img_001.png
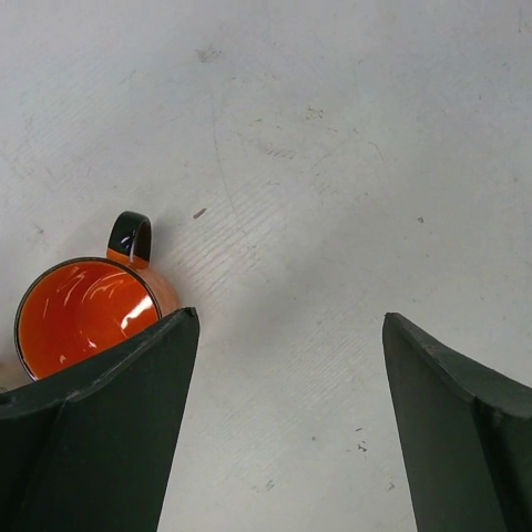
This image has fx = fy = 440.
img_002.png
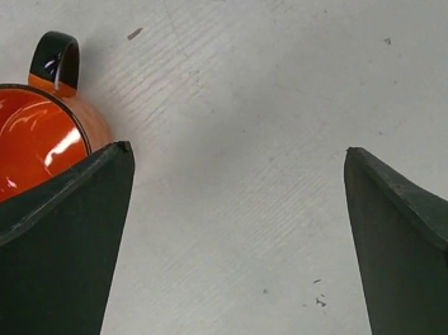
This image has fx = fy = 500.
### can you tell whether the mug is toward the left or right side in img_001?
left

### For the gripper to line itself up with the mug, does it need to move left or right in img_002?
left

